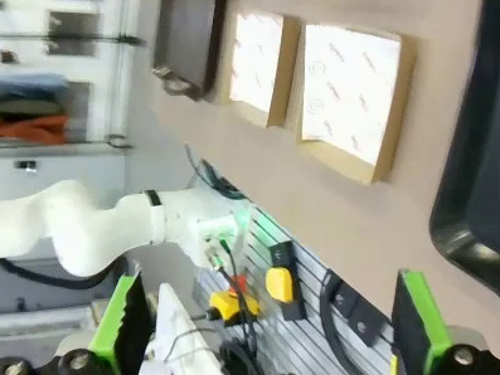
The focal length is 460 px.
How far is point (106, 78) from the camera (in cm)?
405.8
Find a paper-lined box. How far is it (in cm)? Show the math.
Location: (266, 38)
Edge pixels: (252, 122), (269, 14)
Size in pixels = sqrt((269 - 252)^2 + (122 - 14)^2) = 109 px
Real size: about 14.8 cm
Distance = focal length * real size / size in pixels = 460 * 14.8 / 109 = 62.5 cm
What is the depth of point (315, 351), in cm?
76.7
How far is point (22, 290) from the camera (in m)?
4.27
